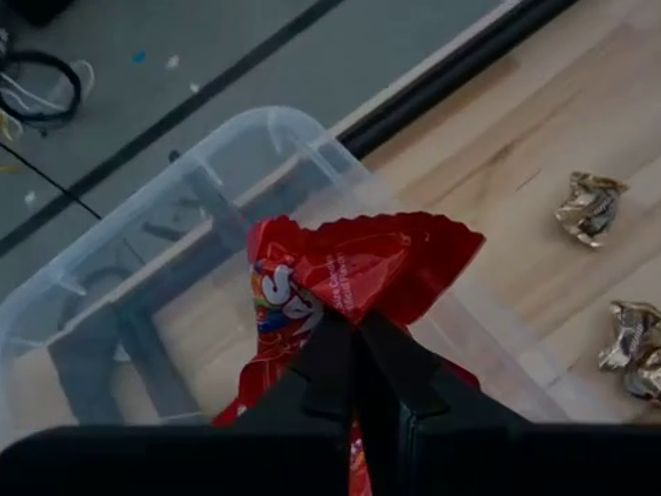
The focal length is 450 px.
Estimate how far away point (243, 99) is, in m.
1.557
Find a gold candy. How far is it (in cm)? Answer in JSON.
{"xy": [585, 212], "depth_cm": 27.9}
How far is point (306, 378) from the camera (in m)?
0.070
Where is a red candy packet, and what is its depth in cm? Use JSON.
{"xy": [365, 263], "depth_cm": 10.5}
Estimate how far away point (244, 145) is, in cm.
20.9
